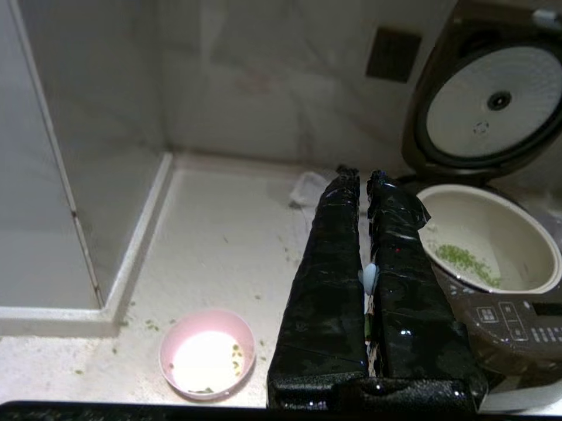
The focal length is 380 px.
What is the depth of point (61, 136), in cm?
34.8
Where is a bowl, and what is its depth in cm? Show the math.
Pixel: (206, 352)
Opposite edges: (175, 323), (240, 382)
Apparent span = √((240 − 175)² + (382 − 323)²) = 88 px
True span ≈ 11.8 cm
Depth = focal length × true span ÷ apparent span = 380 × 11.8 ÷ 88 = 51.0 cm
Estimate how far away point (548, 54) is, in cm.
51.6
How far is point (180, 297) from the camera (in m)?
0.59
